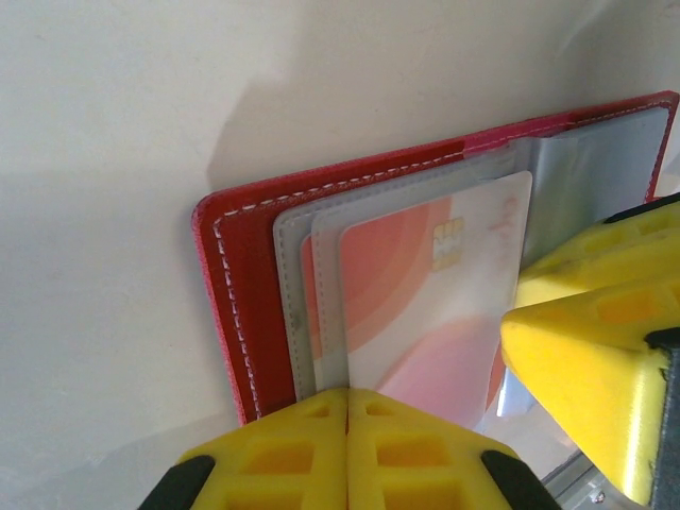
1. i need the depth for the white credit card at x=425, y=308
about 98 millimeters
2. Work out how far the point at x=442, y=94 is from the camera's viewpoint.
about 86 millimeters
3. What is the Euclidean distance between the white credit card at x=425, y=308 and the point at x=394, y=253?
about 19 millimeters
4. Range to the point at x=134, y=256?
about 64 millimeters
